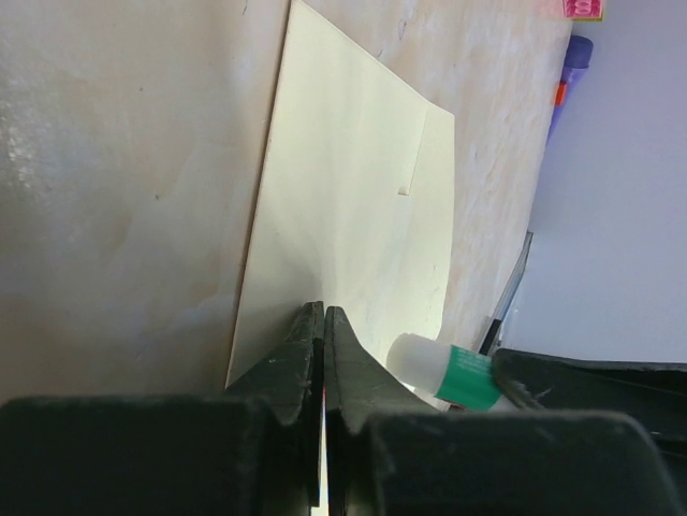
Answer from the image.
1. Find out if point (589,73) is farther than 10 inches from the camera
yes
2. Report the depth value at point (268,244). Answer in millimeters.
122
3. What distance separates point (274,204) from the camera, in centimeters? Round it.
12
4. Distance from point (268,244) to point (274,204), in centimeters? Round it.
1
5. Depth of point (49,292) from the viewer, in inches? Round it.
3
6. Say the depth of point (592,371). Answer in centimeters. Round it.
15
